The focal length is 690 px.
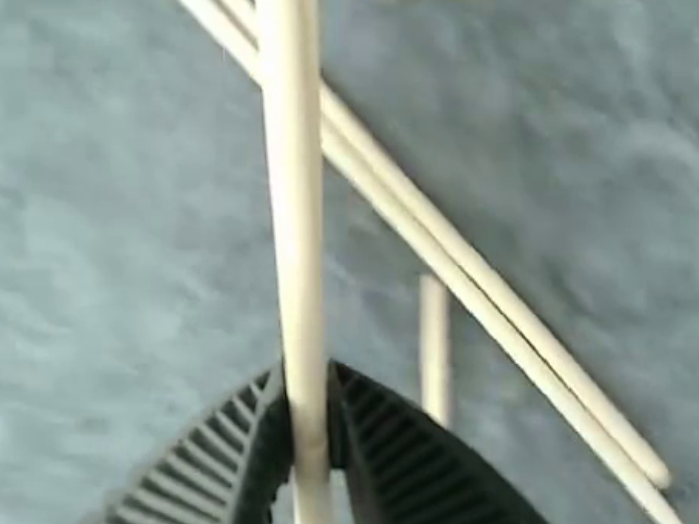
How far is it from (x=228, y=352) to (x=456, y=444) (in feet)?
0.329

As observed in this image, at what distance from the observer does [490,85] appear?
182 mm

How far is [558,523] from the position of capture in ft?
0.587

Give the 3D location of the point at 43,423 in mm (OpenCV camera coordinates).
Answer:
(-85, 45, 195)

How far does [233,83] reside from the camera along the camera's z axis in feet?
0.626

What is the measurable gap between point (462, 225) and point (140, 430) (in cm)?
10.4

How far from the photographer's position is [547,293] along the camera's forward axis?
18.0 centimetres

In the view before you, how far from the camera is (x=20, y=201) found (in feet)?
0.646

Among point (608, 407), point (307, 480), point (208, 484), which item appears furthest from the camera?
point (608, 407)

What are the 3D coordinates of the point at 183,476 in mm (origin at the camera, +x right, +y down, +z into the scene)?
(-23, 30, 96)

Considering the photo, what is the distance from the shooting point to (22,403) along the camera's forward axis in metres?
0.196

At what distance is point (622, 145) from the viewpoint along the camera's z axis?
17.8 centimetres

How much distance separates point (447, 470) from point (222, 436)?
34 millimetres

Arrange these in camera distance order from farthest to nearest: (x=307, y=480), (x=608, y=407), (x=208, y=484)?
(x=608, y=407)
(x=307, y=480)
(x=208, y=484)

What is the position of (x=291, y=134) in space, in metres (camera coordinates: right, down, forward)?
(-0.009, -0.019, 0.106)

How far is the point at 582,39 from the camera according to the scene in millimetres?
180

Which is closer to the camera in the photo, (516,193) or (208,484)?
(208,484)

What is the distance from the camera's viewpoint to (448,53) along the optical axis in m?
0.184

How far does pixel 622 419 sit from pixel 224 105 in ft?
0.439

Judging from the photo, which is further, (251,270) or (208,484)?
(251,270)

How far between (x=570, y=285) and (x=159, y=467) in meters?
0.119

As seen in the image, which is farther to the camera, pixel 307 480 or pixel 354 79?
pixel 354 79
